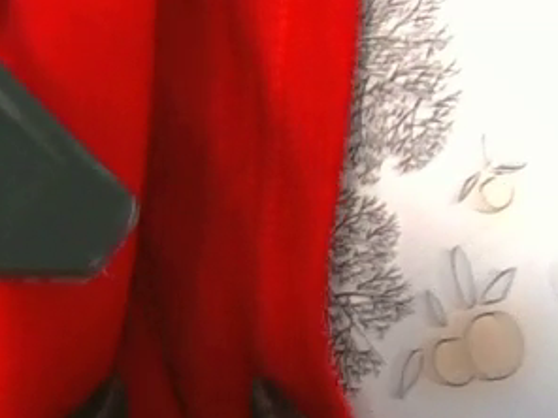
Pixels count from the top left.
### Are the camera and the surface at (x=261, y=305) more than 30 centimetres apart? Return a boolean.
False

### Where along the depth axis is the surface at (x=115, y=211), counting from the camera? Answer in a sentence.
It's 9.7 centimetres away.

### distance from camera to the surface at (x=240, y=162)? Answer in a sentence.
It's about 14.3 centimetres away.

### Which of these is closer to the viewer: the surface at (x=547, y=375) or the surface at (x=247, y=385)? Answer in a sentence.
The surface at (x=547, y=375) is nearer.

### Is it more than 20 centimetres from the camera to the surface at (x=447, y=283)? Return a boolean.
False

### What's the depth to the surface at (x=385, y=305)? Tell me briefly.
13.6 centimetres from the camera.

